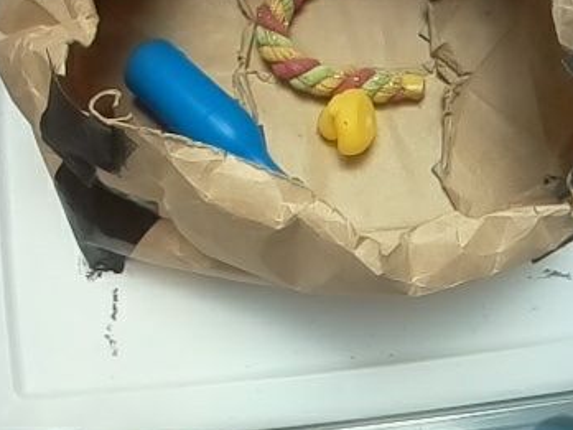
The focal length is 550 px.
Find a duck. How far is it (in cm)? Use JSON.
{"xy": [348, 122], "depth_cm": 28.4}
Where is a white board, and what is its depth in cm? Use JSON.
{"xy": [341, 335], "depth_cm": 30.2}
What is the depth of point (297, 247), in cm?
20.5
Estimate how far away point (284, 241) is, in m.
0.204
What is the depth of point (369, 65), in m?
0.305
